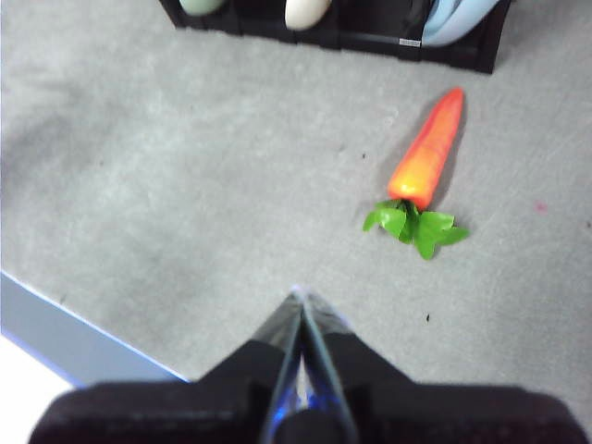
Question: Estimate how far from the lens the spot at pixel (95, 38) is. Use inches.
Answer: 23.0

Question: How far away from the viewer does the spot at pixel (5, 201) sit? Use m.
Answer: 0.491

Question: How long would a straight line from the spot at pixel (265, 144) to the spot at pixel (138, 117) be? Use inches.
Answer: 6.8

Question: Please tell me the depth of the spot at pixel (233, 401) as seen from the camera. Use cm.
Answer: 5.5

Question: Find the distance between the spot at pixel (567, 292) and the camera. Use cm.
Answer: 31.8

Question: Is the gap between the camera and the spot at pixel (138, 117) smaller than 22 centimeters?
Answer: no

